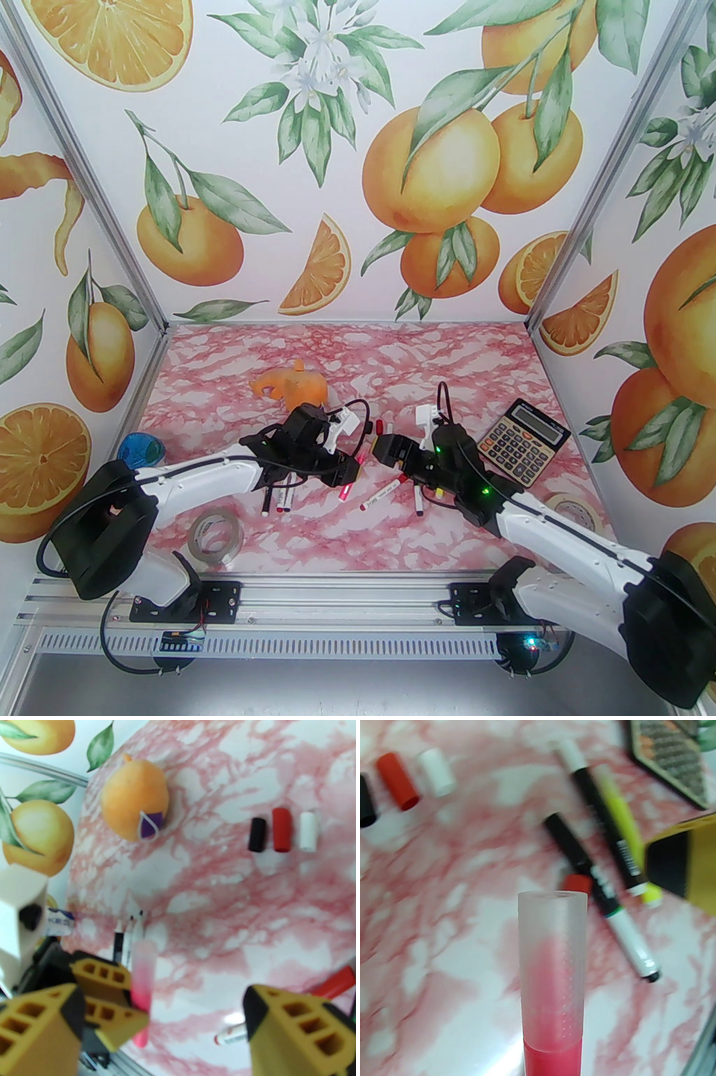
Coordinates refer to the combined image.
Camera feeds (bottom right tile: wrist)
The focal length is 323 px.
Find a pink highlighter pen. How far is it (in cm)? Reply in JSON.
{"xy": [551, 1064], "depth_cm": 7.2}
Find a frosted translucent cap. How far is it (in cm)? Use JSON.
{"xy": [551, 952], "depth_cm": 6.6}
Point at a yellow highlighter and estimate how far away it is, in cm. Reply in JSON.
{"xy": [625, 834], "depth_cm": 24.9}
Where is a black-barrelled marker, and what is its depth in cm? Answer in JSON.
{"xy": [584, 862], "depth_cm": 21.3}
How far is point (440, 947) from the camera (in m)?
0.17
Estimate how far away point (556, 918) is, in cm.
6.5
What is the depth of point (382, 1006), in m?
0.14
